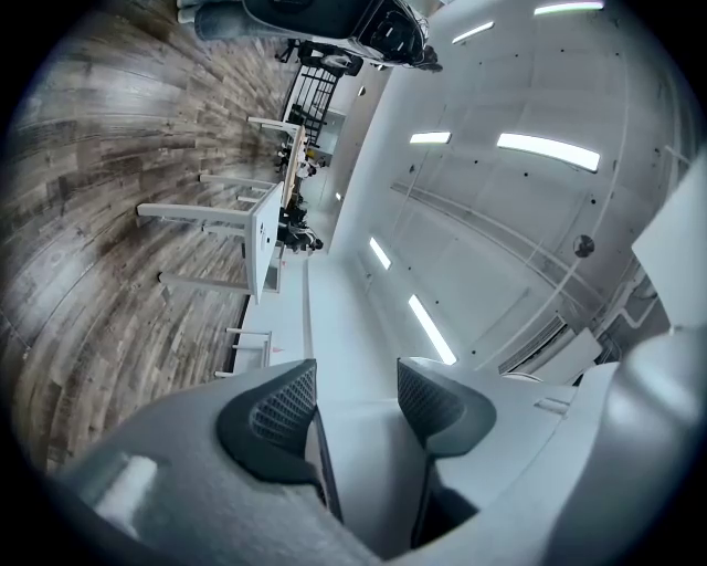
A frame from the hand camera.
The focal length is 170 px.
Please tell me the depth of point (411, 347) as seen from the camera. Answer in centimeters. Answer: I'd estimate 286.7 cm.
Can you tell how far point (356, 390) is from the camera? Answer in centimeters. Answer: The camera is 236.9 cm from point (356, 390).
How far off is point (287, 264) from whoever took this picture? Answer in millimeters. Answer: Estimated at 4441 mm.
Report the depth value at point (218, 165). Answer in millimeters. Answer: It's about 1118 mm away.
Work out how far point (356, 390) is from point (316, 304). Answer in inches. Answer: Roughly 76.3 in.
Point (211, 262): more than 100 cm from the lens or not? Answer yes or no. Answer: yes
